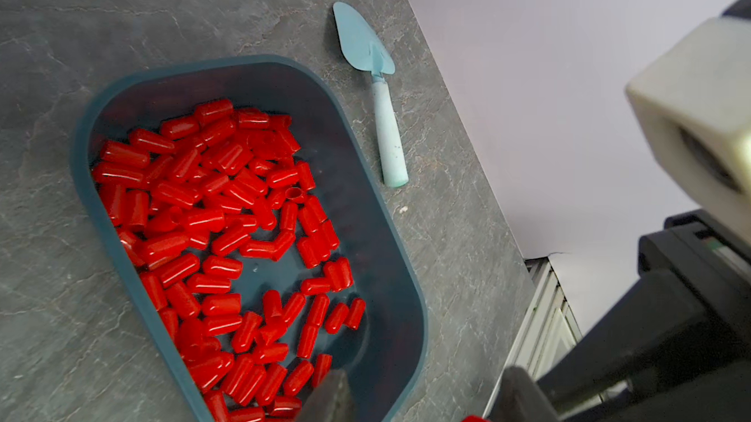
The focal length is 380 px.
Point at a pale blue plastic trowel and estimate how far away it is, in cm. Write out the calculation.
Position in the image: (376, 90)
Edge pixels: (351, 6), (407, 180)
Size in the image = √((407 - 351)² + (180 - 6)²) = 183 px
Physical size ≈ 19.2 cm
Depth = focal length · physical size / size in the image = 380 · 19.2 / 183 = 39.9 cm
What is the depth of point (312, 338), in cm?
28.2
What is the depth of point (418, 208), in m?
0.428
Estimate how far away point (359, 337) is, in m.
0.319
